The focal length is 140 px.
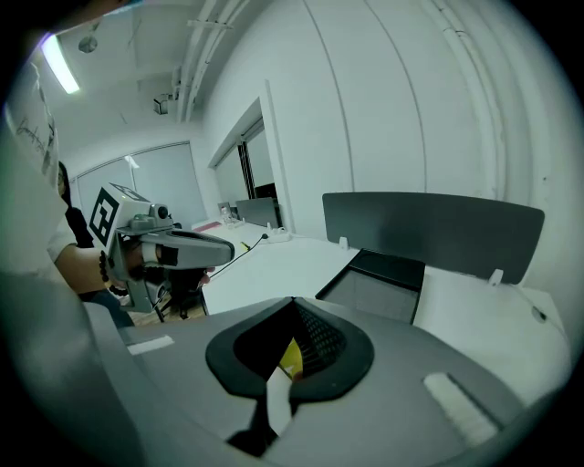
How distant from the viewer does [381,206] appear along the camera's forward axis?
418 millimetres

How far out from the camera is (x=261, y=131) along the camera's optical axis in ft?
3.881

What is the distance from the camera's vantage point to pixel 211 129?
1.707 metres

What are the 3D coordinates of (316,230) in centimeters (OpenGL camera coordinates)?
(14.5, 0.2, -86.1)

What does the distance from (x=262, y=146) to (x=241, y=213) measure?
30.00 inches

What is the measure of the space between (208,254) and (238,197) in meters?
1.989

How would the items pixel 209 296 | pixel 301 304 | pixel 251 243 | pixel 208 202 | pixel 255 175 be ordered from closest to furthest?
pixel 301 304
pixel 209 296
pixel 251 243
pixel 255 175
pixel 208 202

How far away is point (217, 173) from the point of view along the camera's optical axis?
233.7cm

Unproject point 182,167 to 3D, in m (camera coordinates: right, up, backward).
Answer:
(-2.049, 1.166, -1.997)

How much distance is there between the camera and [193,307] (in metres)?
1.355

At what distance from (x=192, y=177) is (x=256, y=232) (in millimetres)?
2176

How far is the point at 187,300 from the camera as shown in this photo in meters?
1.448

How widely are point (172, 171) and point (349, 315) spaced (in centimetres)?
309.5

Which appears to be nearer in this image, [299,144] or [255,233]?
[299,144]

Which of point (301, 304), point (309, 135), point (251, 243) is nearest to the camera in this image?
point (301, 304)

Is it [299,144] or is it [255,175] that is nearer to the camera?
[299,144]

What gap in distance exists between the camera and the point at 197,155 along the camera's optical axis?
2.123m

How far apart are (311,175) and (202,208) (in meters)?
2.475

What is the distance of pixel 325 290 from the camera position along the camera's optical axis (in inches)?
12.42

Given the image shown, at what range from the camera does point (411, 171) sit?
15.51 inches

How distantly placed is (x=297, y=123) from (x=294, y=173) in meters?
0.298

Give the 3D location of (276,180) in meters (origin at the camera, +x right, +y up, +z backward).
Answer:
(-0.116, 0.359, -0.940)

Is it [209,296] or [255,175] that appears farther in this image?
[255,175]
